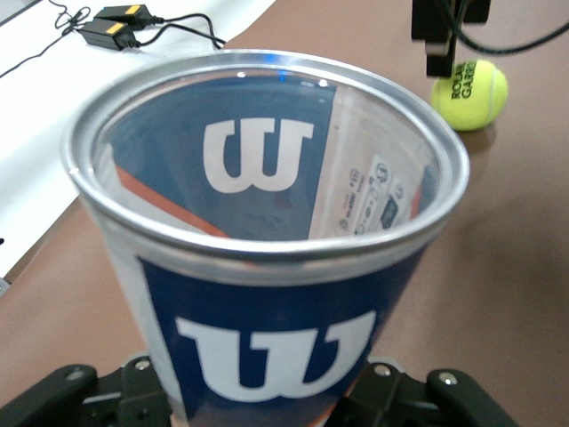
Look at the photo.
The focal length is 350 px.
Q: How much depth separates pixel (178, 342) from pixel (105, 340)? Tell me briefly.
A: by 22.5 centimeters
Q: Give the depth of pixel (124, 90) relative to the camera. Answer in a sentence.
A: I'd say 11.4 centimeters.
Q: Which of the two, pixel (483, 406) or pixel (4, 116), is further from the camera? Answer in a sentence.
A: It's pixel (4, 116).
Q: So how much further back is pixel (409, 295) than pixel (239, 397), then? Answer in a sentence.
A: Depth difference is 18.8 centimeters.
